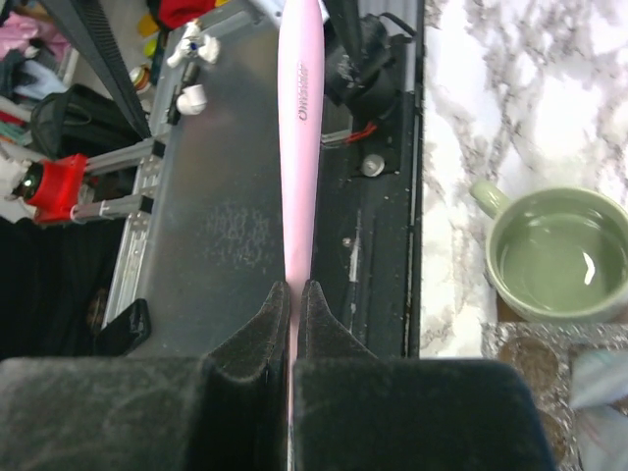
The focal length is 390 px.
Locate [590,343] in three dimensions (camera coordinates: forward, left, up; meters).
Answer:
(0.239, -0.172, -0.066)

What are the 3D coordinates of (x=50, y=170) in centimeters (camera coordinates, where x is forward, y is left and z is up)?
(84.2, 59.1, 15.1)

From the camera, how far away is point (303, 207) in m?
0.135

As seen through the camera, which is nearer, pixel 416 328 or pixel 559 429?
pixel 559 429

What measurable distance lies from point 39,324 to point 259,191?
73.3cm

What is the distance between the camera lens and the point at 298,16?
0.119m

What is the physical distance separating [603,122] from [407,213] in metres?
0.206

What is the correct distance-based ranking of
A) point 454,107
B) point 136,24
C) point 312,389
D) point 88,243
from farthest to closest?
point 136,24
point 88,243
point 454,107
point 312,389

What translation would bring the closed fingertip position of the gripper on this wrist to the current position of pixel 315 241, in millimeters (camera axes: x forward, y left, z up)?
(356, -4, 15)

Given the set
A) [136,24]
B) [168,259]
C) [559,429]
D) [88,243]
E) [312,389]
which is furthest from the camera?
[136,24]

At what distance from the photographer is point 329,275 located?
1.581ft

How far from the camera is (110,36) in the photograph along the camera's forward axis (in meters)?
0.150

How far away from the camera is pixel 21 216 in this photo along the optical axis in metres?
1.029

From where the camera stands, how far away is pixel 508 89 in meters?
0.420

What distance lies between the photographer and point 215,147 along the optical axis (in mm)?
676

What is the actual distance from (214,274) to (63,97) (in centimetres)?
132.6

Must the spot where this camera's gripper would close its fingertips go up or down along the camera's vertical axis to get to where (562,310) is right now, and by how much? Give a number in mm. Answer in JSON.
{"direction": "down", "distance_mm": 39}

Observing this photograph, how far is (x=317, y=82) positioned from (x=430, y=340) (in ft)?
1.099

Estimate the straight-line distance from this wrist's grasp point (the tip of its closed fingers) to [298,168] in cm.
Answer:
4.7

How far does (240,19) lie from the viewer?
0.735 metres

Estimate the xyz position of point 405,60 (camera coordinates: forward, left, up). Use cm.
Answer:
(50.1, -11.6, 23.3)

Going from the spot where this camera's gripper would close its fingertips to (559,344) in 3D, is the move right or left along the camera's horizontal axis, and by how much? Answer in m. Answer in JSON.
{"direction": "right", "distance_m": 0.164}

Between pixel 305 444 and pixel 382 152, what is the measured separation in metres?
0.475

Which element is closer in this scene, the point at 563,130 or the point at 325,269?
the point at 563,130

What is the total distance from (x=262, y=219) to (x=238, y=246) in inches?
2.24

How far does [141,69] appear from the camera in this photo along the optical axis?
2.174m
